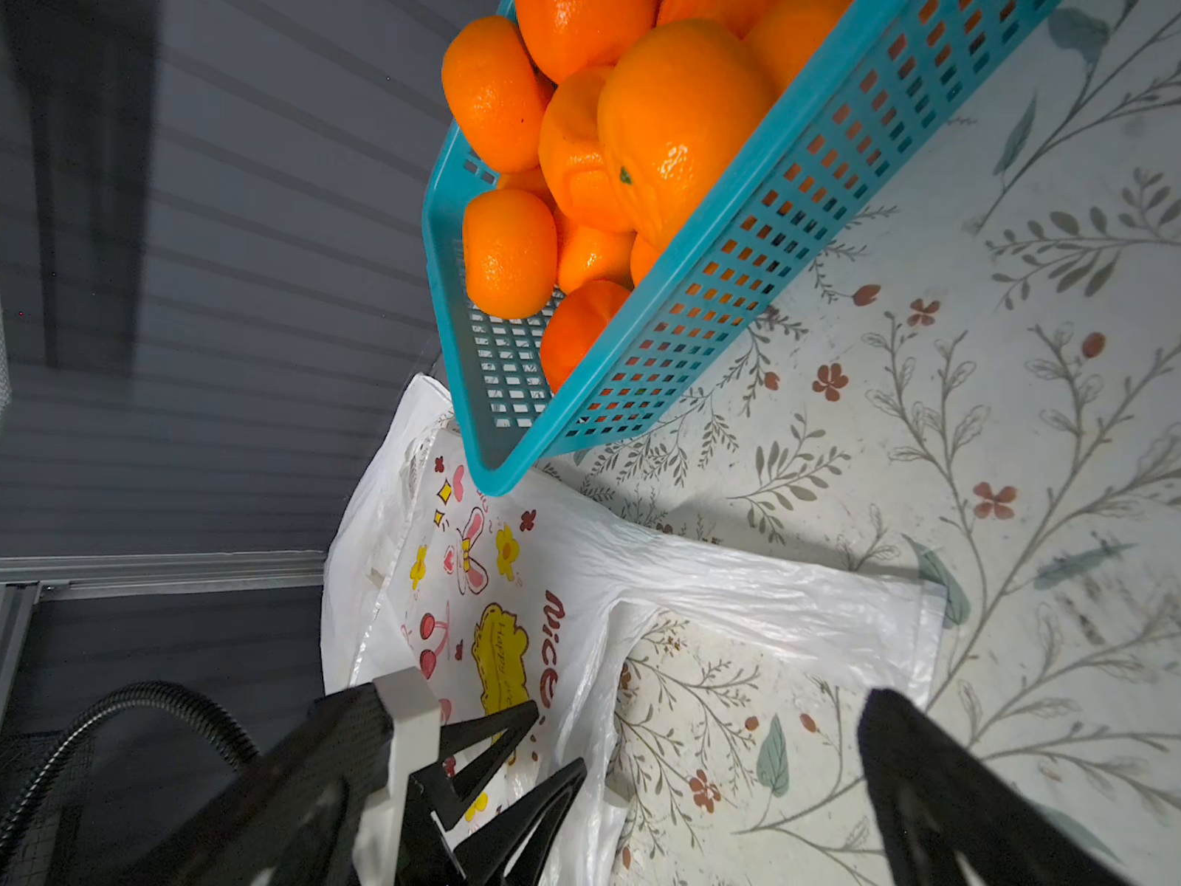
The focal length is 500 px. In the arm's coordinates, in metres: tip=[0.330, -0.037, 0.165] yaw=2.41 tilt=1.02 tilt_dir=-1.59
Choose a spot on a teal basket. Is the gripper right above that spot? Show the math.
Teal basket: at (903, 60)
Where the gripper would land: (908, 641)
Gap right in the image ≈ 0.041 m
Gap up in the image ≈ 0.177 m
Image right, in the arm's axes = (cos(yaw), sin(yaw)) = (cos(2.41), sin(2.41)) = (-0.744, 0.668)
Image up, in the arm's axes = (-sin(yaw), cos(yaw)) = (-0.668, -0.744)
Move = gap right * image right + gap up * image up = 0.041 * (-0.744, 0.668) + 0.177 * (-0.668, -0.744) = (-0.149, -0.104) m
Target = tip + move = (0.330, -0.037) + (-0.149, -0.104) = (0.181, -0.141) m
Length of the move = sqrt((-0.149)^2 + (-0.104)^2) = 0.182 m
Lined up (within 0.02 m)? 0.182 >= 0.02, so no
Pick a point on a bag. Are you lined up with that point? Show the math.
Bag: at (509, 595)
Where the gripper would land: (908, 641)
Gap right in the image ≈ -0.248 m
Gap up in the image ≈ 0.006 m
Image right, in the arm's axes = (cos(yaw), sin(yaw)) = (cos(2.41), sin(2.41)) = (-0.744, 0.668)
Image up, in the arm's axes = (-sin(yaw), cos(yaw)) = (-0.668, -0.744)
Move = gap right * image right + gap up * image up = -0.248 * (-0.744, 0.668) + 0.006 * (-0.668, -0.744) = (0.181, -0.170) m
Target = tip + move = (0.330, -0.037) + (0.181, -0.170) = (0.511, -0.207) m
Length of the move = sqrt(0.181^2 + (-0.170)^2) = 0.248 m
Lined up (within 0.02 m)? 0.248 >= 0.02, so no
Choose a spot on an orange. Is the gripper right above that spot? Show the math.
Orange: at (494, 90)
Where the gripper would land: (908, 641)
Gap right in the image ≈ -0.141 m
Gap up in the image ≈ 0.267 m
Image right, in the arm's axes = (cos(yaw), sin(yaw)) = (cos(2.41), sin(2.41)) = (-0.744, 0.668)
Image up, in the arm's axes = (-sin(yaw), cos(yaw)) = (-0.668, -0.744)
Move = gap right * image right + gap up * image up = -0.141 * (-0.744, 0.668) + 0.267 * (-0.668, -0.744) = (-0.073, -0.293) m
Target = tip + move = (0.330, -0.037) + (-0.073, -0.293) = (0.257, -0.330) m
Length of the move = sqrt((-0.073)^2 + (-0.293)^2) = 0.302 m
Lined up (within 0.02 m)? 0.302 >= 0.02, so no
